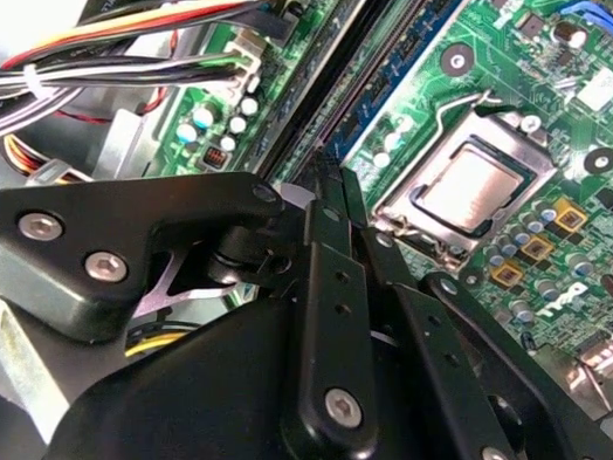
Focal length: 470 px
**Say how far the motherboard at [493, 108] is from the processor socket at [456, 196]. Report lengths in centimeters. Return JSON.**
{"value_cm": 3.8}

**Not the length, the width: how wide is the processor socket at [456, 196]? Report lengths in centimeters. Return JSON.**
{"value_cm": 6.5}

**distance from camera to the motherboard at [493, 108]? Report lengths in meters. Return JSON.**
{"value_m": 0.175}

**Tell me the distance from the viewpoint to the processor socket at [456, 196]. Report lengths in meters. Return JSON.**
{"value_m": 0.192}

